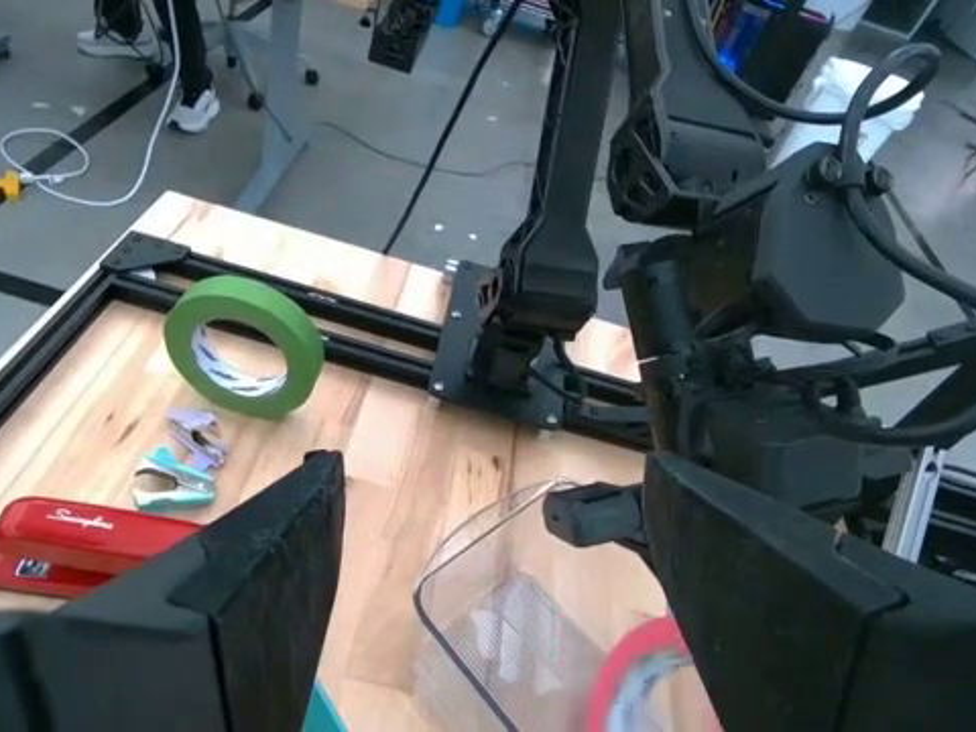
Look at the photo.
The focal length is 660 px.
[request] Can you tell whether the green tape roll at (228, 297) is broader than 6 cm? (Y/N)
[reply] Y
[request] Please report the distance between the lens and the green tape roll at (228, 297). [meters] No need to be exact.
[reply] Around 0.47 m.
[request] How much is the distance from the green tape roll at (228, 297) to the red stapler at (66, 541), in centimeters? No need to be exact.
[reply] Straight line: 19 cm.
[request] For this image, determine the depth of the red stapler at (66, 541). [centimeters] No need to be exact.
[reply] I'd estimate 38 cm.
